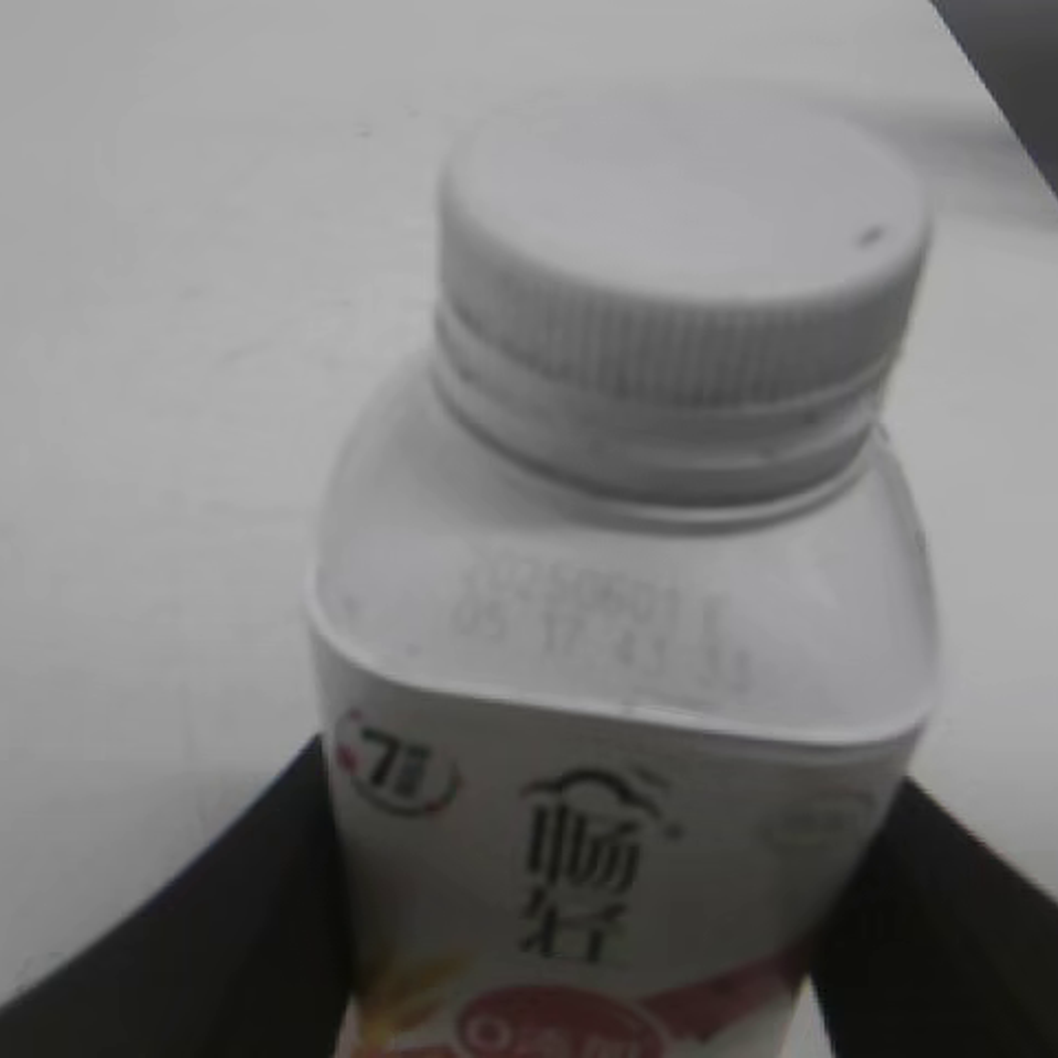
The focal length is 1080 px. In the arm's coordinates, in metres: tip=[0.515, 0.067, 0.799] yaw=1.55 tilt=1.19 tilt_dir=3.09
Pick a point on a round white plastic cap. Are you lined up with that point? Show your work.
Round white plastic cap: pixel (675, 243)
Spot straight below the gripper: (586, 813)
Gap right in the image ≈ 0.001 m
Gap up in the image ≈ 0.005 m
Image right, in the arm's axes = (cos(yaw), sin(yaw)) = (cos(1.55), sin(1.55)) = (0.021, 1.000)
Image up, in the arm's axes = (-sin(yaw), cos(yaw)) = (-1.000, 0.021)
Move = gap right · image right + gap up · image up = 0.001 · (0.021, 1.000) + 0.005 · (-1.000, 0.021) = (-0.005, 0.001) m
New position = tip + move = (0.515, 0.067) + (-0.005, 0.001) = (0.510, 0.068) m
Length of the move = √((-0.005)² + 0.001²) = 0.005 m
Lined up (within 0.02 m)? 0.005 < 0.02, so yes
